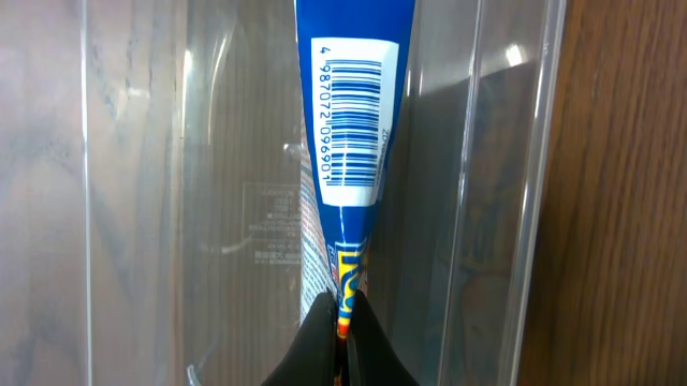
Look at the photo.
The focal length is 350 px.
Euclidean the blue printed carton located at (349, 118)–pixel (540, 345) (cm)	20.1
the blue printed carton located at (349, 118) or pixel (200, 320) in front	blue printed carton located at (349, 118)
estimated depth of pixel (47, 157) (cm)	16.8
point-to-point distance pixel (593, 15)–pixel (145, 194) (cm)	24.7
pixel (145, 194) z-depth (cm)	17.4
